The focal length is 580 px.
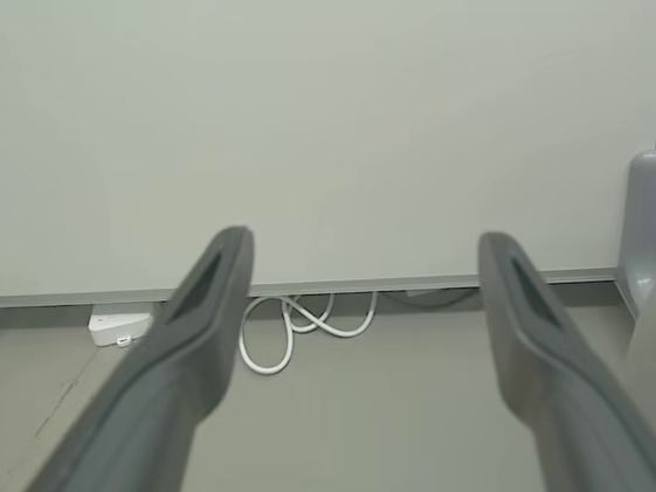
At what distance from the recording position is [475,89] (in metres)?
0.593

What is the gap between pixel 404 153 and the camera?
64.8 cm

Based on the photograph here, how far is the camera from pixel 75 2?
60.1cm

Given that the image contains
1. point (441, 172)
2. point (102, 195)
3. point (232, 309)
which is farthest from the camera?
point (102, 195)

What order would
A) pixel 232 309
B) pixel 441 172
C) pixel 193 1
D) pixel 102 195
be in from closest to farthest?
pixel 232 309 → pixel 193 1 → pixel 441 172 → pixel 102 195

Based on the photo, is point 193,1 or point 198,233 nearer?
point 193,1

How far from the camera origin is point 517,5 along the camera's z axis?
0.538 metres

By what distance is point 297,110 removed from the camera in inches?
25.02

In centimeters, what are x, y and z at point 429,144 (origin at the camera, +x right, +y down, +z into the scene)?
(11.5, -11.6, 63.6)

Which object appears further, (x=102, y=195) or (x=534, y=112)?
(x=102, y=195)

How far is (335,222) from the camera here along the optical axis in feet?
2.349

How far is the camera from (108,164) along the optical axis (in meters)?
0.713

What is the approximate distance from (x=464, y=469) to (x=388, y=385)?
14.6cm

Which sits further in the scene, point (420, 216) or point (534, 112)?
point (420, 216)

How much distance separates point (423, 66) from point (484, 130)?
0.328 feet

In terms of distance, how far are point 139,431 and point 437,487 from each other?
586 mm

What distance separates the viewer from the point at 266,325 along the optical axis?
0.843 m

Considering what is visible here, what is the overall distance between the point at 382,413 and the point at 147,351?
634mm

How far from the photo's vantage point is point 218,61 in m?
0.616

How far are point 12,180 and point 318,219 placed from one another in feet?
1.294

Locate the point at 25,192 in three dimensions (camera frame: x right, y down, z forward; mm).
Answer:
(-389, -70, 758)

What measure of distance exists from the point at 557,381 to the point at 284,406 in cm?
67.5

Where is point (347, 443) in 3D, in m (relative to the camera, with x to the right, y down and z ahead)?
(0.023, 0.223, 0.657)
